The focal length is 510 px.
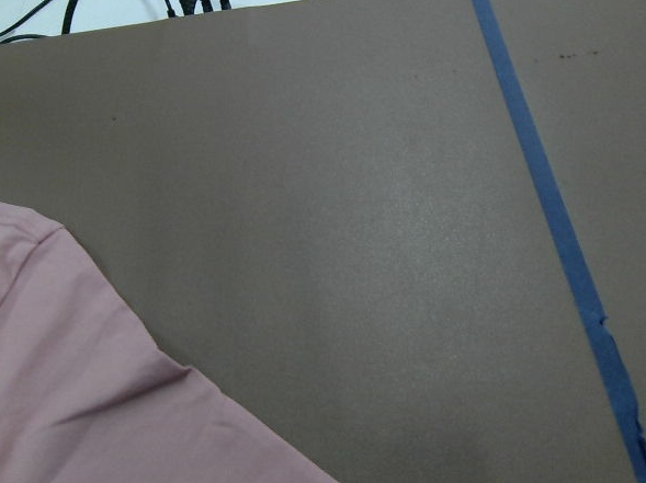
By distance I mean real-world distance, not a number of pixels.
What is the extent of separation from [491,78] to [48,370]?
0.259m

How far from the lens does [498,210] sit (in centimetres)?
23.4

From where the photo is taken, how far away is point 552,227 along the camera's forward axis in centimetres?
22.8

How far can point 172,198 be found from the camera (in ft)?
0.831

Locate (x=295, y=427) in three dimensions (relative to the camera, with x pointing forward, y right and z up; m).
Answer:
(0.196, -0.011, -0.072)

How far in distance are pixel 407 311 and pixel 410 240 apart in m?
0.035

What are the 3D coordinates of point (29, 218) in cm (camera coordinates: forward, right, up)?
(25.2, -14.7, 1.1)

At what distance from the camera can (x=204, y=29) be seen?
1.026 feet

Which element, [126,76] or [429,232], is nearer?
[429,232]

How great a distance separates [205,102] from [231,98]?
15 mm

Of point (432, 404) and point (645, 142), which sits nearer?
point (432, 404)

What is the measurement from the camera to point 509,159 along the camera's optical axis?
0.247m

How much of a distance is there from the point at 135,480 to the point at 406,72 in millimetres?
236

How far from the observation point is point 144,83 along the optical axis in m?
0.294

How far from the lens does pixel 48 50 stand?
31.6 centimetres

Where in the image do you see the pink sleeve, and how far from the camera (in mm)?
(80, 402), 207 mm

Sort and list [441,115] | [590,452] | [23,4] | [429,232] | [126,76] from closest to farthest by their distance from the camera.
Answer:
[590,452]
[429,232]
[441,115]
[126,76]
[23,4]

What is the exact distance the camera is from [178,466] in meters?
0.192
